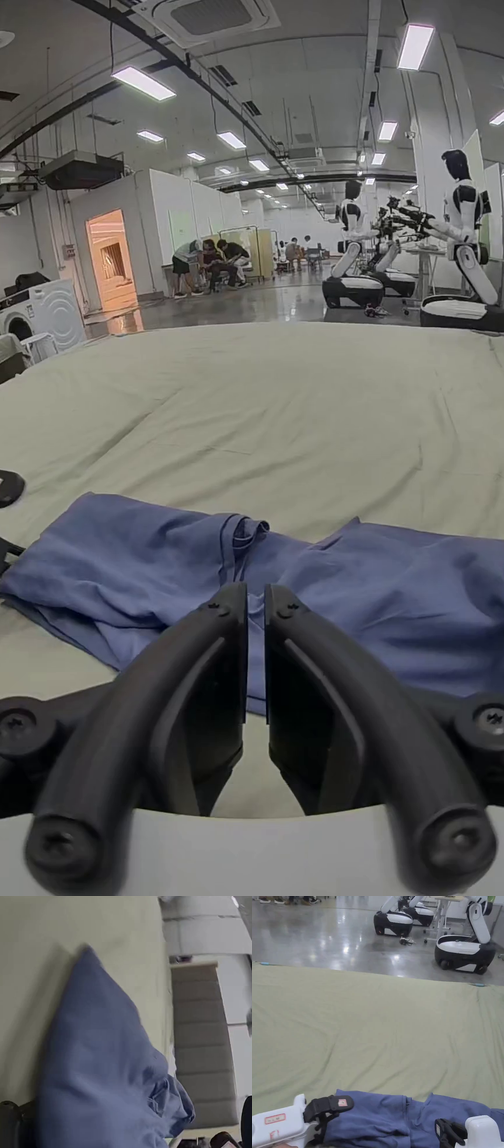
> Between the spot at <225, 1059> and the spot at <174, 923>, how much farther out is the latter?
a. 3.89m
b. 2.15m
b. 2.15m
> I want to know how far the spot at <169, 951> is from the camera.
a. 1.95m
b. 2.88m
b. 2.88m
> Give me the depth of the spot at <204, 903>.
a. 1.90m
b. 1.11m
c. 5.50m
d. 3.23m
d. 3.23m
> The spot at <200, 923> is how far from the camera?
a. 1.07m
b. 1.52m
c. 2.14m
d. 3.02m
d. 3.02m
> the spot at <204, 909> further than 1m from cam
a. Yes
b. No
a. Yes
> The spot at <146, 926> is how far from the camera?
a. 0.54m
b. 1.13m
a. 0.54m
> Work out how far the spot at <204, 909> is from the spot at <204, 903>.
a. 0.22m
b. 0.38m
a. 0.22m
